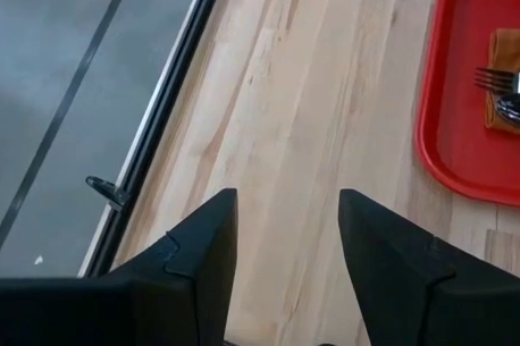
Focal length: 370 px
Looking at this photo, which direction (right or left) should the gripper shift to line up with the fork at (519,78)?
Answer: Right
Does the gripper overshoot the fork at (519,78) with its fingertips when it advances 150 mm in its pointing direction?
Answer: No
